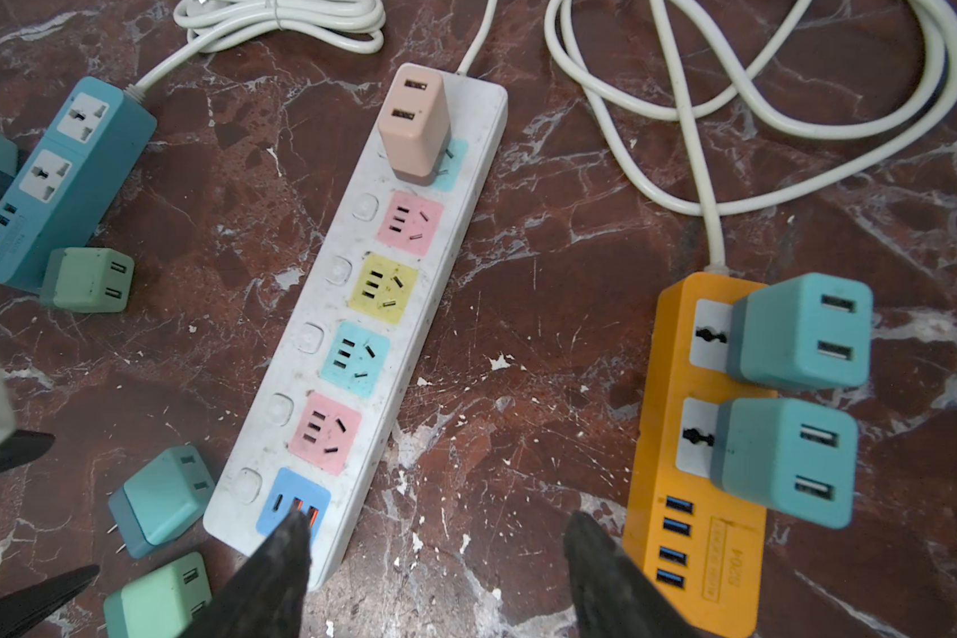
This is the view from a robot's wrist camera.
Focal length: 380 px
The gripper lines up with the teal plug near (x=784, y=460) by moving to the right.
Pushing the teal plug to the white power strip moves it, in depth from the camera, farther
Since the teal plug won't move, the white power strip must go to the right in the image to meet it.
